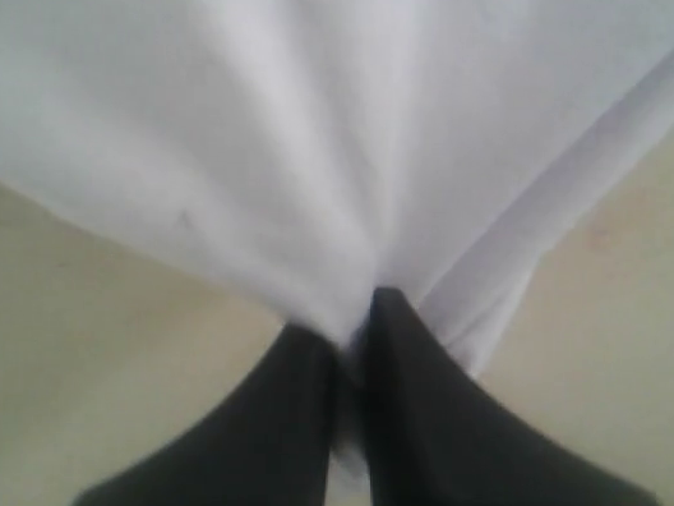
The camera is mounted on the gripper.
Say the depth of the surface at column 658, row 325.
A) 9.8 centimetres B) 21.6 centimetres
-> B)
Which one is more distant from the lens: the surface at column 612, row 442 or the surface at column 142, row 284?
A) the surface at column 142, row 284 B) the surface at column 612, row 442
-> B)
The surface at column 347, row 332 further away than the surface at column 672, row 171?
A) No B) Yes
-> A)
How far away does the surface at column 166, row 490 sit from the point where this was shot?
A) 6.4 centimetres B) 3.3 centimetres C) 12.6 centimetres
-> A)
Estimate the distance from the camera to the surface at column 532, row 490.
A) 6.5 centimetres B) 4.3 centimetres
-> A)
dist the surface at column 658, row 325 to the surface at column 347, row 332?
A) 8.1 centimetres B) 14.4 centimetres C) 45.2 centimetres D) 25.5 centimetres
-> B)
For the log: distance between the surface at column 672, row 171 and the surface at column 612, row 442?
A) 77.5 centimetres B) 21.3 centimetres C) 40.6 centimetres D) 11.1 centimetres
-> D)
